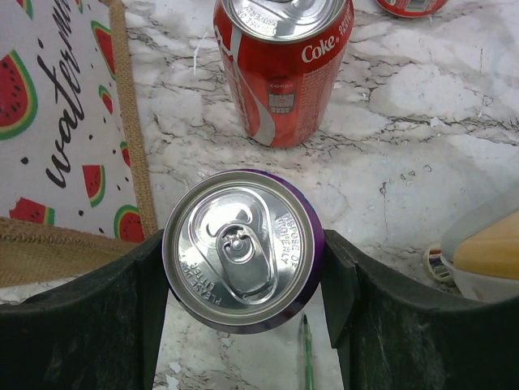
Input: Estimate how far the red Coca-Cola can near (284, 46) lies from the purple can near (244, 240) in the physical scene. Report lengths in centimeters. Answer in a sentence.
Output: The distance of the purple can near (244, 240) from the red Coca-Cola can near (284, 46) is about 8.1 centimetres.
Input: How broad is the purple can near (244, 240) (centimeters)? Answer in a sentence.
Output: The physical width of the purple can near (244, 240) comes out to 5.9 centimetres.
